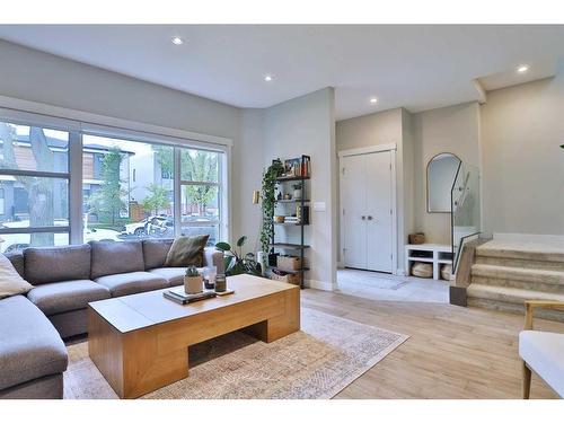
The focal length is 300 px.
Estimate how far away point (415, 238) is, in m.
5.137
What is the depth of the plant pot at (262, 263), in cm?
461.7
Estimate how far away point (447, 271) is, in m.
4.732
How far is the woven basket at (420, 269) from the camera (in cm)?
489.8
